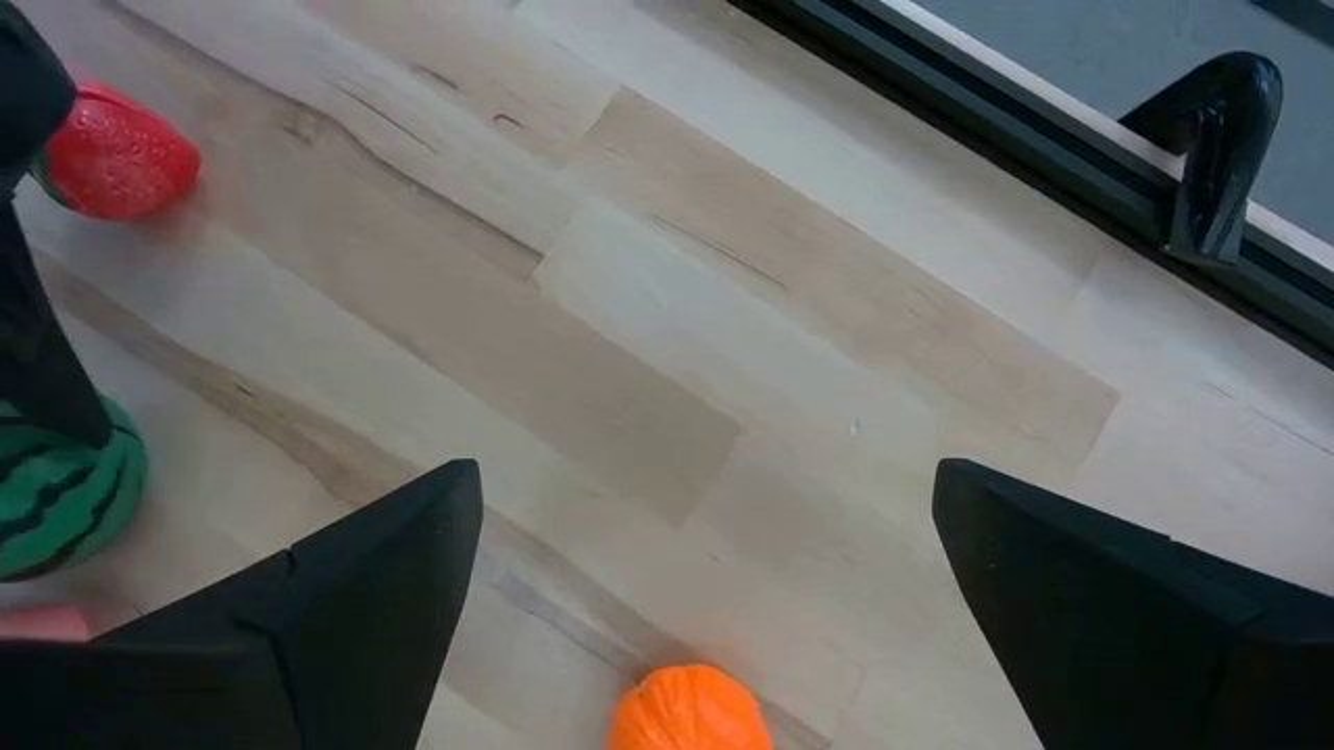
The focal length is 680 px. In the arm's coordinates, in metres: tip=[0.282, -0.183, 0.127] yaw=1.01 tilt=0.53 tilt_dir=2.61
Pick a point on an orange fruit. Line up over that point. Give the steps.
Orange fruit: at (688, 707)
Where the gripper would land: (701, 488)
Error right in the picture ≈ -0.006 m
Error up in the picture ≈ -0.066 m
Picture right, in the arm's axes = (cos(yaw), sin(yaw)) = (cos(1.01), sin(1.01)) = (0.532, 0.847)
Picture up, in the arm's axes = (-sin(yaw), cos(yaw)) = (-0.847, 0.532)
Move = error right * picture right + error up * picture up = -0.006 * (0.532, 0.847) + (-0.066) * (-0.847, 0.532) = (0.053, -0.040) m
Target = tip + move = (0.282, -0.183) + (0.053, -0.040) = (0.335, -0.223) m
Distance to move = sqrt(0.053^2 + (-0.040)^2) = 0.066 m
Lined up before moving (within 0.02 m)? 0.066 >= 0.02, so no
